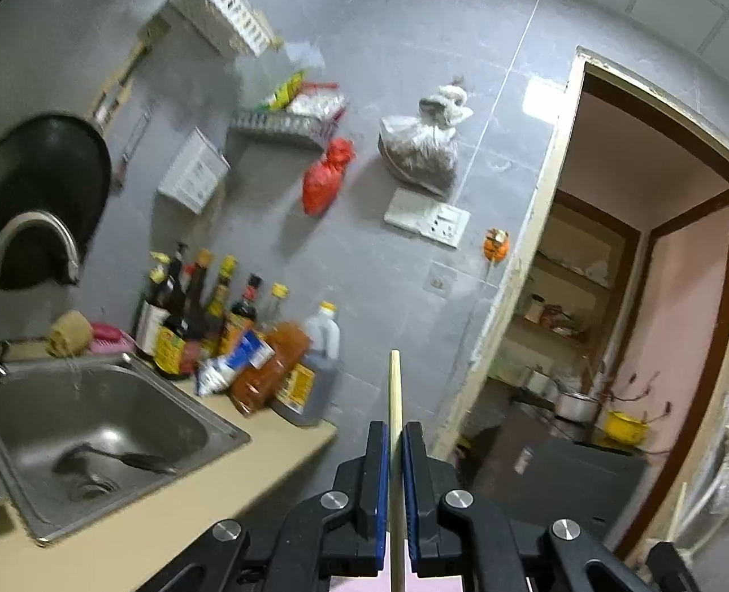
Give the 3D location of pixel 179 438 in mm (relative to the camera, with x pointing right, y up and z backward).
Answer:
(-341, -244, -527)

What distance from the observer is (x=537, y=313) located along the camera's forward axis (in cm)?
186.6

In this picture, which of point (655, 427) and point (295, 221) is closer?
point (295, 221)

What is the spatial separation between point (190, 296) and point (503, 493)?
1.202 metres

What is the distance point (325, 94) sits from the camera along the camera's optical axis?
0.771 meters

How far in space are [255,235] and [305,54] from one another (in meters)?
0.614

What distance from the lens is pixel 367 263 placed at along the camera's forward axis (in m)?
0.766

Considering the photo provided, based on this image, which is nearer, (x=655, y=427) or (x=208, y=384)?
(x=208, y=384)

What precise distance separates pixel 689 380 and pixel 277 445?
4.603 ft

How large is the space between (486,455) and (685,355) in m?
1.027

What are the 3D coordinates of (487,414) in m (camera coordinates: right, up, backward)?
(0.706, -0.670, -1.822)

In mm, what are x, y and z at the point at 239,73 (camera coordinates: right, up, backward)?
(-328, 581, -719)

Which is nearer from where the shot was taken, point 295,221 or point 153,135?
point 153,135

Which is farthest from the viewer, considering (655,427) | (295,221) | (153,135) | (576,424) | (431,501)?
(576,424)

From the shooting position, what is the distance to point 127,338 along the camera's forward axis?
0.657 metres

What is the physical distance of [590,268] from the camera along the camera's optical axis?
1.771 meters

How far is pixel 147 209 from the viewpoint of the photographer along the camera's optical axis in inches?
26.09

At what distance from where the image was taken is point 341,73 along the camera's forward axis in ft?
2.782

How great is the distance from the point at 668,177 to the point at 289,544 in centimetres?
226.6

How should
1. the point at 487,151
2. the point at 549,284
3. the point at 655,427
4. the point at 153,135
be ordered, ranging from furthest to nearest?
the point at 549,284
the point at 655,427
the point at 487,151
the point at 153,135

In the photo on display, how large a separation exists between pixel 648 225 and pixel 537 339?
3.510 feet

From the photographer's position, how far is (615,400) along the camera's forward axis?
53.88 inches

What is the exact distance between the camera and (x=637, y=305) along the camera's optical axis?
1504mm
